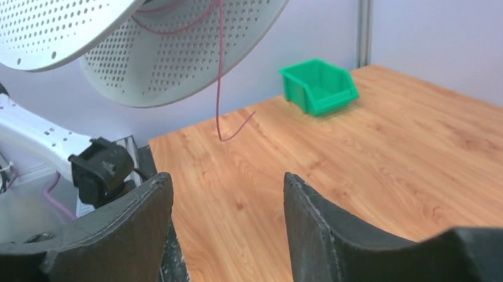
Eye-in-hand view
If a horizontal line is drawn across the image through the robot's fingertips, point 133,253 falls below it.
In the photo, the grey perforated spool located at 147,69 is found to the left of the gripper.
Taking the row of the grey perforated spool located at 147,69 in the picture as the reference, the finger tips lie below it.
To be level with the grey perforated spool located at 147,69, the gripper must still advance 0.076 meters.
